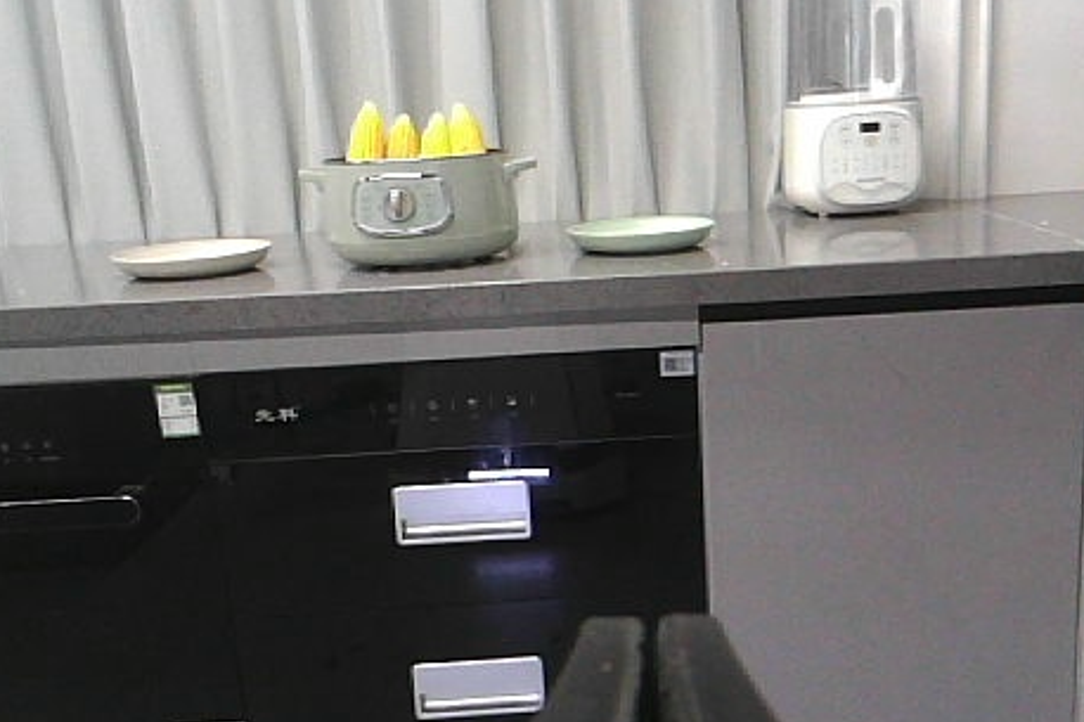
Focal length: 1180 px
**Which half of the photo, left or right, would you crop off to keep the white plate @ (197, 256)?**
right

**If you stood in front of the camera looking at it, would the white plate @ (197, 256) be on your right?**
yes

